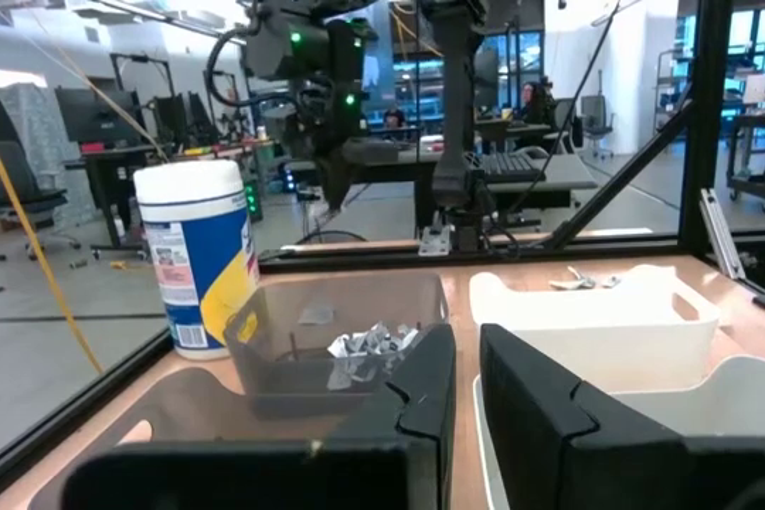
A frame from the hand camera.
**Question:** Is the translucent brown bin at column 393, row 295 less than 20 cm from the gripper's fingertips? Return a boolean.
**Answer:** False

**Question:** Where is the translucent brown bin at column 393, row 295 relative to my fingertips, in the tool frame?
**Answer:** 4.2 cm left, 15.5 cm down, 36.7 cm forward

